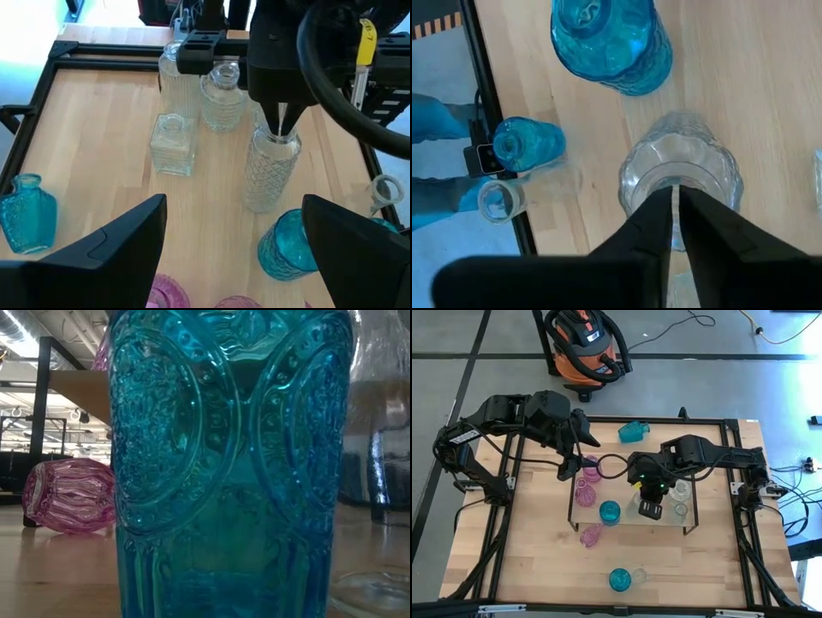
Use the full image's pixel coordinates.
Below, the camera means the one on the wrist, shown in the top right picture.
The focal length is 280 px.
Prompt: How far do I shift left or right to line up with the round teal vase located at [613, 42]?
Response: I'd say 2.7cm to the left.

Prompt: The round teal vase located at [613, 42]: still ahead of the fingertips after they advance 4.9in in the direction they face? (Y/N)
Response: N.

